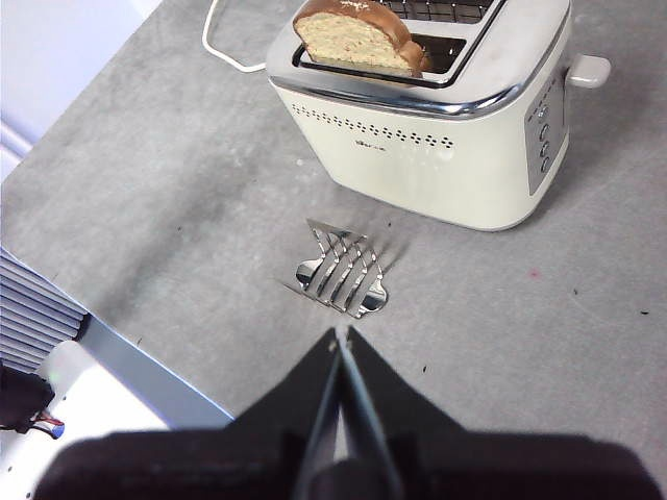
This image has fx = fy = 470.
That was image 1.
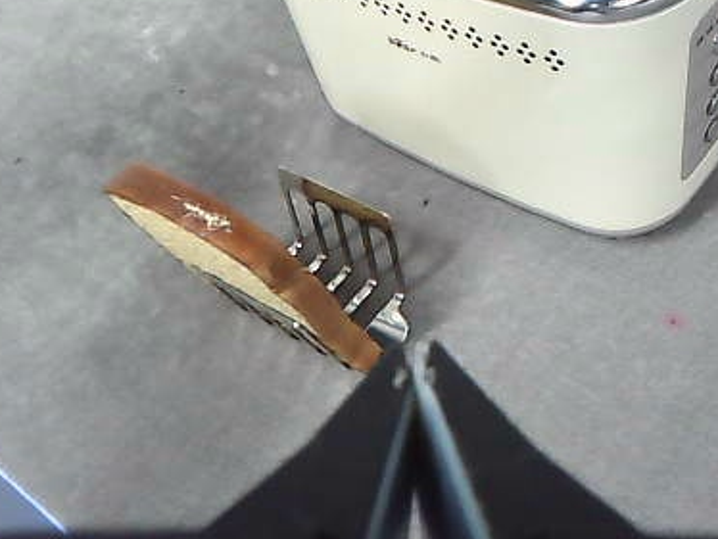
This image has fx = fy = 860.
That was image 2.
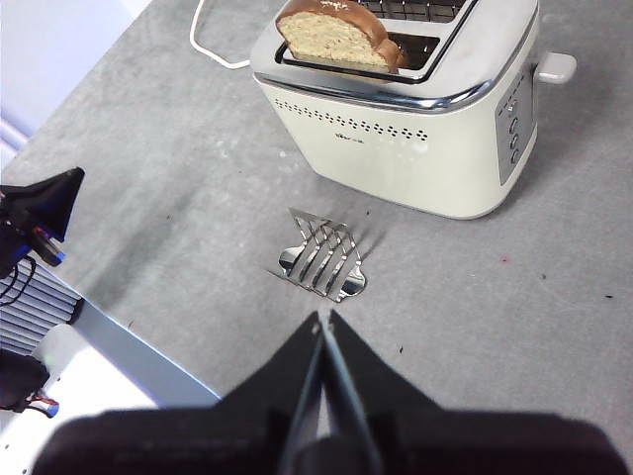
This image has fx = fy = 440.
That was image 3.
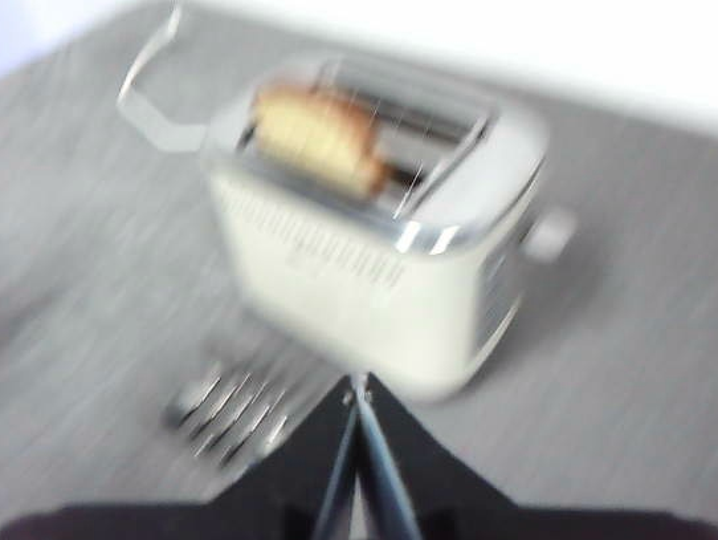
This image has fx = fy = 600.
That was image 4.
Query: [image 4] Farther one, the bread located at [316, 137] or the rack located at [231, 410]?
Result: The rack
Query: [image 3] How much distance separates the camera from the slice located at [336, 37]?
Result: 0.361 meters
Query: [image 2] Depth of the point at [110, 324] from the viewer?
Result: 0.532 meters
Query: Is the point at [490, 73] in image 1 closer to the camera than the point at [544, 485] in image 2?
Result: No
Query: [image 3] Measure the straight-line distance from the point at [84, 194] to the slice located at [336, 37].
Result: 0.566 meters
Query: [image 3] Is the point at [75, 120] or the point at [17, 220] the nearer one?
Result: The point at [17, 220]
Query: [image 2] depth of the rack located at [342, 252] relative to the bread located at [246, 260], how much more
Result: 0.157 meters
